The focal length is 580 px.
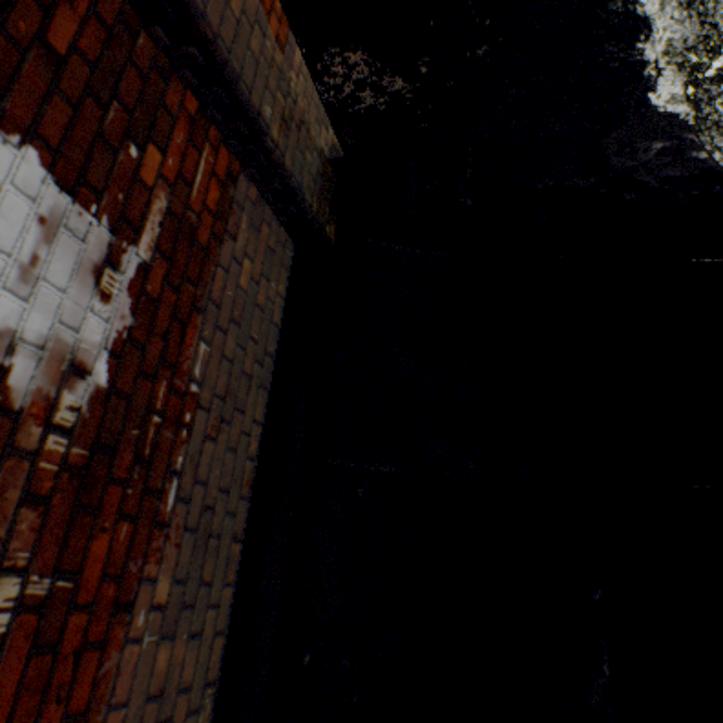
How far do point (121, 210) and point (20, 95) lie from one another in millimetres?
423

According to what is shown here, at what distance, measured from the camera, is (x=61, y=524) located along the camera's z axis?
162 cm

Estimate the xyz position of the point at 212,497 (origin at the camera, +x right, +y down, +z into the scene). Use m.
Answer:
(-0.54, 0.48, 2.34)

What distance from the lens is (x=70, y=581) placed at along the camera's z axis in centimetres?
167

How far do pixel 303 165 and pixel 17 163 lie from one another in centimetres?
145

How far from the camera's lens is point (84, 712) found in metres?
1.75

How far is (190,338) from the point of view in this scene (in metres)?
2.15

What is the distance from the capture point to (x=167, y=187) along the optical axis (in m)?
1.97

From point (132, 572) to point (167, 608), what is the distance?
0.84 ft

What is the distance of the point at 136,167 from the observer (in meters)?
1.81

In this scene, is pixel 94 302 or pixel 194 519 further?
pixel 194 519

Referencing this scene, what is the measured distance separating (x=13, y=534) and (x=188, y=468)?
0.72 m

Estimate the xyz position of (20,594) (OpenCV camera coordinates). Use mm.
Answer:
(-772, 512, 1518)

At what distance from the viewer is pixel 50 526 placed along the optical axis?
1587mm

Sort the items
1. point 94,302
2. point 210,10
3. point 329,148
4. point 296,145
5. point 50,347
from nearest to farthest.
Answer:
point 50,347 → point 94,302 → point 210,10 → point 296,145 → point 329,148

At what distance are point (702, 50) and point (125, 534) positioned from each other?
1211 cm

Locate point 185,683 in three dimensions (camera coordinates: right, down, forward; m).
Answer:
(-0.57, 1.05, 2.21)

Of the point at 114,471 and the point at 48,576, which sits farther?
the point at 114,471

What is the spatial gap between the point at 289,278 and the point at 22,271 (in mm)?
1633

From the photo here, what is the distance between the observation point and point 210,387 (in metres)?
2.30

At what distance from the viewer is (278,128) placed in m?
2.37

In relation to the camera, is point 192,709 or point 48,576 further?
point 192,709

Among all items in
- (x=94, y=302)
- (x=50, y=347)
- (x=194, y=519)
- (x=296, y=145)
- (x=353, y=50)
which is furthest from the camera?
(x=353, y=50)
